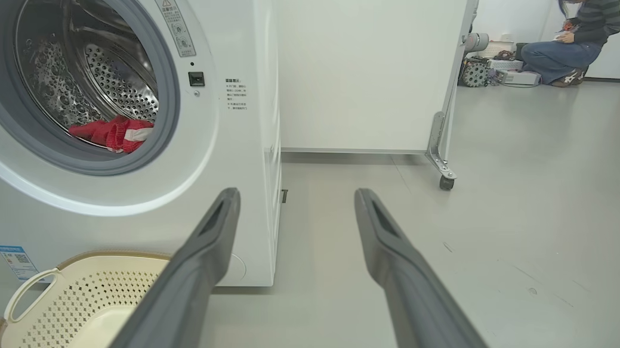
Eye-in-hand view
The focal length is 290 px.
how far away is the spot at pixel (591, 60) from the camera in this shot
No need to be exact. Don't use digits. Two thousand five hundred forty-nine millimetres
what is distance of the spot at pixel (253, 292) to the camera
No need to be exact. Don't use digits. Six hundred thirty-seven millimetres
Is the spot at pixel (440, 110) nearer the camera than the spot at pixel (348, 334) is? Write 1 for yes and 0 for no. 0
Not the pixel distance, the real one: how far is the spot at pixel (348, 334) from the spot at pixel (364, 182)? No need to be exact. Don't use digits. Six hundred twenty-three millimetres
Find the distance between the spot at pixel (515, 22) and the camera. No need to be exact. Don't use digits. Three thousand fifty-two millimetres
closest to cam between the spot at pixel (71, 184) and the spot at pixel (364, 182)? The spot at pixel (71, 184)
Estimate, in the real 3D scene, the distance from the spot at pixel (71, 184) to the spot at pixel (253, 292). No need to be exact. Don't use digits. Four hundred twenty-one millimetres
